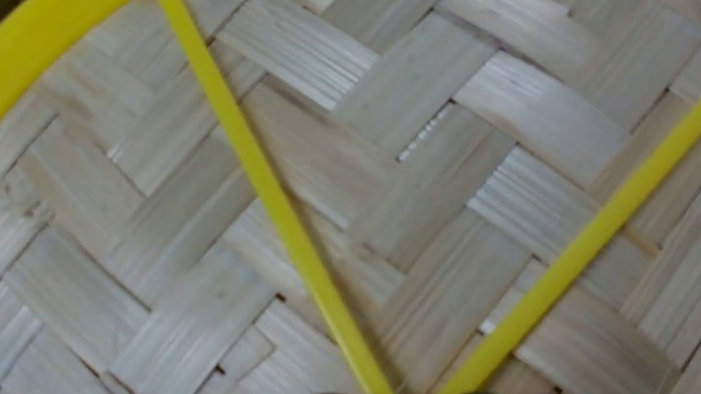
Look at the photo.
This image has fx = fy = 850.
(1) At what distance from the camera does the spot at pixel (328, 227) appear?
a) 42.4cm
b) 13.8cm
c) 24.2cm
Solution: b
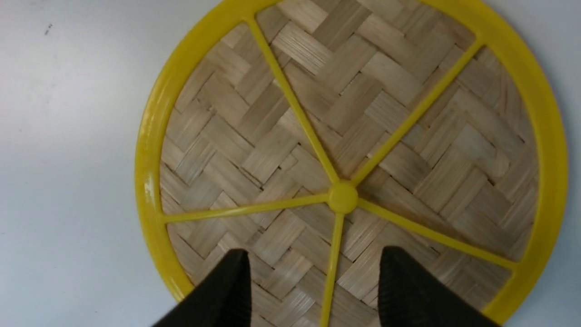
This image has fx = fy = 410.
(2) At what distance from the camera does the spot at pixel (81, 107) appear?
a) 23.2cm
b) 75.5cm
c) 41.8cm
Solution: a
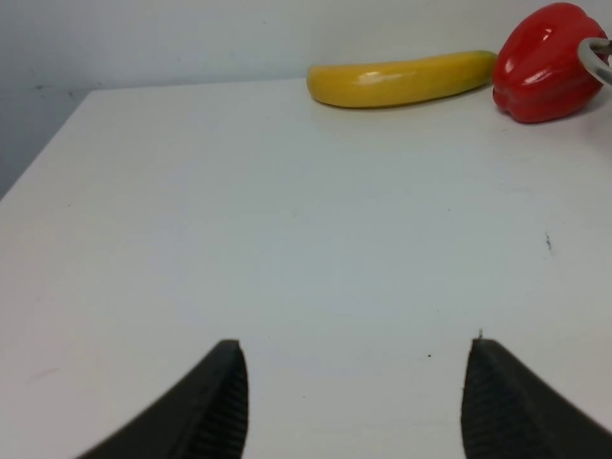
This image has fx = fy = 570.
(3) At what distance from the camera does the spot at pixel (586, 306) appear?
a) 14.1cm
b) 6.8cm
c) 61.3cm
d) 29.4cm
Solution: d
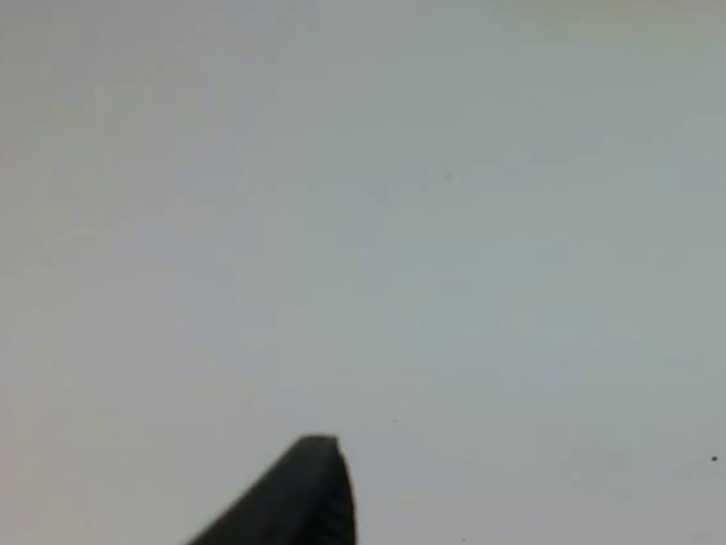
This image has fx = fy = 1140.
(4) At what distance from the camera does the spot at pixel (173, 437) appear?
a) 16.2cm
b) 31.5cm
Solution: b
